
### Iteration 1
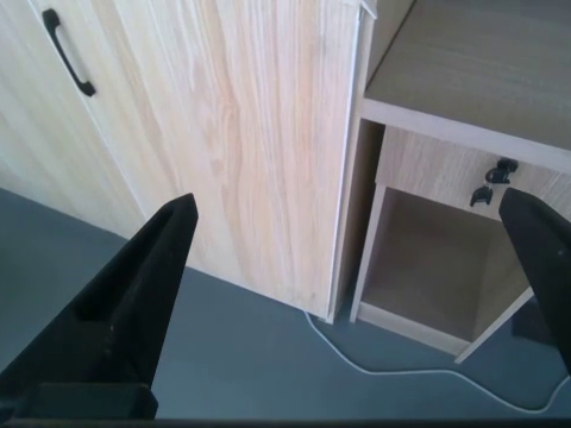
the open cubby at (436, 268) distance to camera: 898mm
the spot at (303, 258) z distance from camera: 726mm
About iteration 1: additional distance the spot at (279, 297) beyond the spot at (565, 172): 530mm
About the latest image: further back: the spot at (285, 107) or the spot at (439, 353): The spot at (439, 353)

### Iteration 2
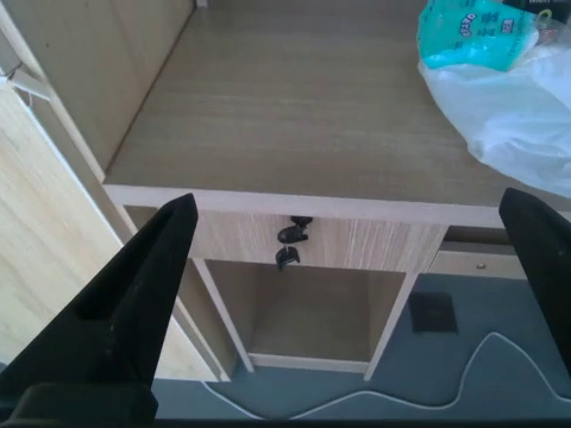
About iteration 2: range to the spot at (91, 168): 345mm
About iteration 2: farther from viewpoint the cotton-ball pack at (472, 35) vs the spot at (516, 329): The spot at (516, 329)
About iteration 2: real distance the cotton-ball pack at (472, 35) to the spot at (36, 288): 585mm
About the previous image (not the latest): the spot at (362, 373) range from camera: 885mm
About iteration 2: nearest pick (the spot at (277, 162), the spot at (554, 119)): The spot at (554, 119)
